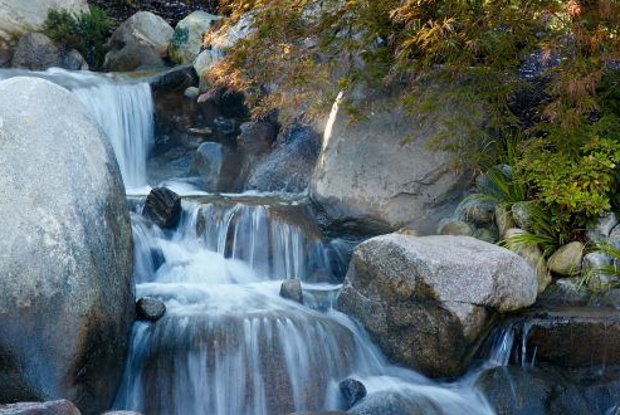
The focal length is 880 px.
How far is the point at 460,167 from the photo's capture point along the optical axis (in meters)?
8.79

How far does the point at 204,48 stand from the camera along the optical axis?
40.7 feet

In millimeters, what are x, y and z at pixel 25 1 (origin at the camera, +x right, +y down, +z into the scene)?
(-3973, -2881, 12601)

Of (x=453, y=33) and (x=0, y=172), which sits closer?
(x=0, y=172)

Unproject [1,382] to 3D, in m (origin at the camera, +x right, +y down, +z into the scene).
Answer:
(-1.90, 1.09, 5.58)

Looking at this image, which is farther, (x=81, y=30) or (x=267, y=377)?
(x=81, y=30)

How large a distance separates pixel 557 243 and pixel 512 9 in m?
2.11

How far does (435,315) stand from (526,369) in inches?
32.8

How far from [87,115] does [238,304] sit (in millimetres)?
1943

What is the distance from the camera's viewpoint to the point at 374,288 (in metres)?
7.02

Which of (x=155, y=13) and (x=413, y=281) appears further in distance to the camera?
(x=155, y=13)

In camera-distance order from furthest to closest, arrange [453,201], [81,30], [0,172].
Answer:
[81,30], [453,201], [0,172]

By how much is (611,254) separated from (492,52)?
212cm

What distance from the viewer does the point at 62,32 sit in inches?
492

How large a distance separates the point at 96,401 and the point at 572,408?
342 cm

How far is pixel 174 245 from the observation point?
8.47 metres

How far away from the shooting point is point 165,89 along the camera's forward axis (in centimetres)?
1177

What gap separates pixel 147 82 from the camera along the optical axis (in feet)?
38.1

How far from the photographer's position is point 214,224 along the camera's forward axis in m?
8.68

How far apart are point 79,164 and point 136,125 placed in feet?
17.1

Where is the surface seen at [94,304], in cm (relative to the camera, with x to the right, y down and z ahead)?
(-141, 64, 587)

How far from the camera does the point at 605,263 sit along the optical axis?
7389mm

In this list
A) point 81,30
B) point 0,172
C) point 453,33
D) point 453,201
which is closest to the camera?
point 0,172
